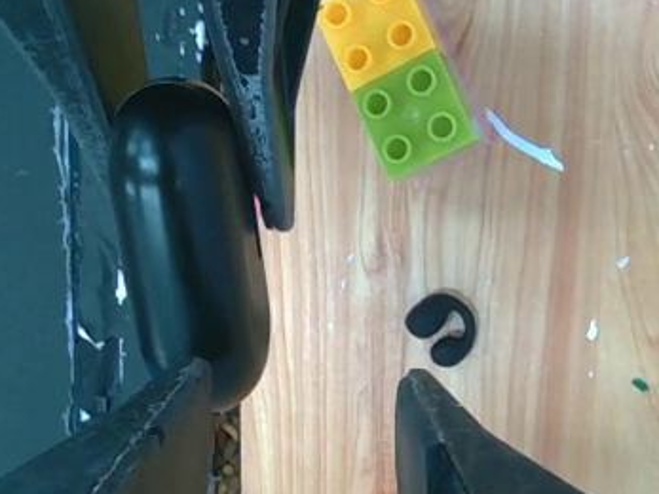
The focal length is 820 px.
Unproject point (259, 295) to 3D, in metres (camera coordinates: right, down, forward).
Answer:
(-0.014, 0.010, 0.160)

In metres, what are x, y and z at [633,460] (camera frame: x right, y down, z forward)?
(0.109, 0.077, 0.288)

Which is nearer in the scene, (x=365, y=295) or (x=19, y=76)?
(x=365, y=295)

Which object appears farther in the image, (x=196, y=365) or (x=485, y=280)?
(x=485, y=280)

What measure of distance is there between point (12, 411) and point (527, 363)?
231mm

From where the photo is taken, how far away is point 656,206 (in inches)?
10.97

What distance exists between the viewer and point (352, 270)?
1.034 ft

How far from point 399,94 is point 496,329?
0.313 ft

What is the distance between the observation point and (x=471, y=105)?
29.6cm

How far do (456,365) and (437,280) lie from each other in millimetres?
33

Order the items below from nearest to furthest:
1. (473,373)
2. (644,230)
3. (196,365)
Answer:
1. (196,365)
2. (644,230)
3. (473,373)

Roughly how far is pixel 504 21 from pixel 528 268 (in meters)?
0.088

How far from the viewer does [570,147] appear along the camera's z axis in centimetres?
28.6

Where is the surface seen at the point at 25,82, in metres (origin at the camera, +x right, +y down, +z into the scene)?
(-0.130, -0.070, 0.352)

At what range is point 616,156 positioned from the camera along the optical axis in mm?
282

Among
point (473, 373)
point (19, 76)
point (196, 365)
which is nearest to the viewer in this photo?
point (196, 365)

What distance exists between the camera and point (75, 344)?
1.169 feet

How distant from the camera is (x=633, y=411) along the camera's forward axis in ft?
0.939

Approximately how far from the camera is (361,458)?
1.051 ft

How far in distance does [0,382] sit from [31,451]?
0.034 m

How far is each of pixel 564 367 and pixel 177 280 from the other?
18.6 cm

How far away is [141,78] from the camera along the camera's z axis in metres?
0.181
